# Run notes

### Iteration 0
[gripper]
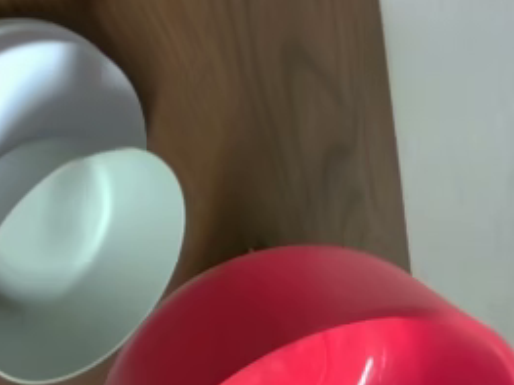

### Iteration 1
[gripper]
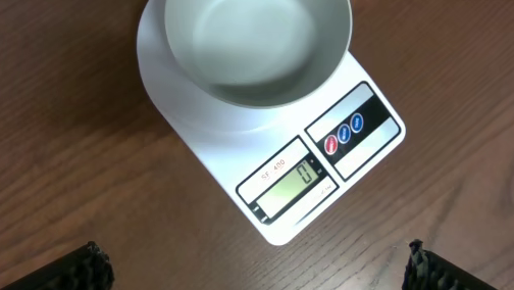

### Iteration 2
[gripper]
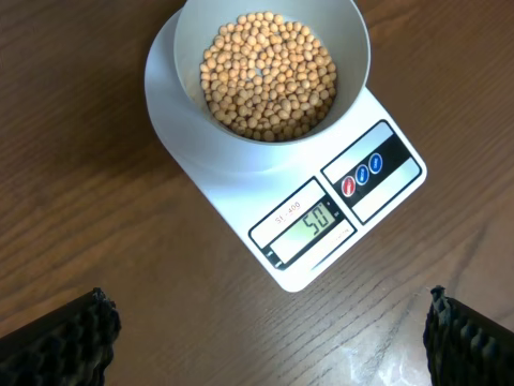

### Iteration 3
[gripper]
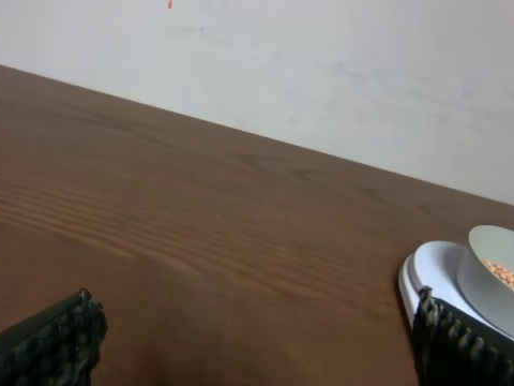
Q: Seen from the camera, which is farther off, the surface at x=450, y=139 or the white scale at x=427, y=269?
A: The surface at x=450, y=139
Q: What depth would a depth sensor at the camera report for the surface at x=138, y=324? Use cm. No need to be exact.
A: 26 centimetres
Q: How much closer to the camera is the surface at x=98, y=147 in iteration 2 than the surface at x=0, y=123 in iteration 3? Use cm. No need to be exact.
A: 15 centimetres
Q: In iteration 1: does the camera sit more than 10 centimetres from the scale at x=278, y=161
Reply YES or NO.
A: YES
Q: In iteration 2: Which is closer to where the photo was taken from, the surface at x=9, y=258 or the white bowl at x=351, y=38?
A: The white bowl at x=351, y=38
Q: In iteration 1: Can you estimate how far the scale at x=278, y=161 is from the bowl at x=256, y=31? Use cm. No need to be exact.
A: 10 centimetres
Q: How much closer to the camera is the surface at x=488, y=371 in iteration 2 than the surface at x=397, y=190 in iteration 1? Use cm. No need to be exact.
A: 22 centimetres
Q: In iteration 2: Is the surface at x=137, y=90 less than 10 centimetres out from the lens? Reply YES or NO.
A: NO
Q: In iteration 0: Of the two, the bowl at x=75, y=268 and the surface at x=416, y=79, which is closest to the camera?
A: The bowl at x=75, y=268
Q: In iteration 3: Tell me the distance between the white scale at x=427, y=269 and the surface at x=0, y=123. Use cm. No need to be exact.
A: 53 centimetres
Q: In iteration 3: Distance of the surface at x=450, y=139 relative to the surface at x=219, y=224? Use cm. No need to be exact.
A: 44 centimetres
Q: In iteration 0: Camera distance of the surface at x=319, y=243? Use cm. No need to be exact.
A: 67 centimetres
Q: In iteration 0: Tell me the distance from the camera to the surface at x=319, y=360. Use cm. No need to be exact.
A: 12 centimetres
